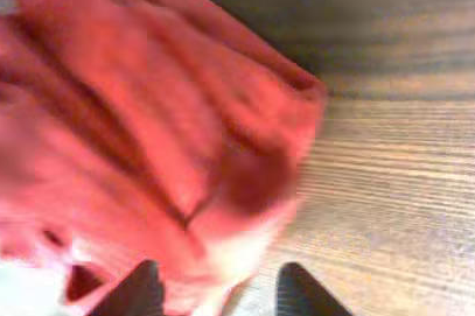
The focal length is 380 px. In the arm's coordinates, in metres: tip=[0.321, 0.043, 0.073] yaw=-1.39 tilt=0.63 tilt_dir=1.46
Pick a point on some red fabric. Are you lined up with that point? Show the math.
Red fabric: pixel (121, 118)
Spot straight below the gripper: (328, 184)
Gap right in the picture ≈ -0.074 m
Gap up in the picture ≈ 0.027 m
Picture right, in the arm's axes = (cos(yaw), sin(yaw)) = (cos(-1.39), sin(-1.39)) = (0.180, -0.984)
Picture up, in the arm's axes = (-sin(yaw), cos(yaw)) = (0.984, 0.180)
Move = gap right × picture right + gap up × picture up = -0.074 × (0.180, -0.984) + 0.027 × (0.984, 0.180) = (0.013, 0.078) m
Target = tip + move = (0.321, 0.043) + (0.013, 0.078) = (0.334, 0.121) m
Distance to move = √(0.013² + 0.078²) = 0.079 m
Lined up (within 0.02 m)? 0.079 ≥ 0.02, so no
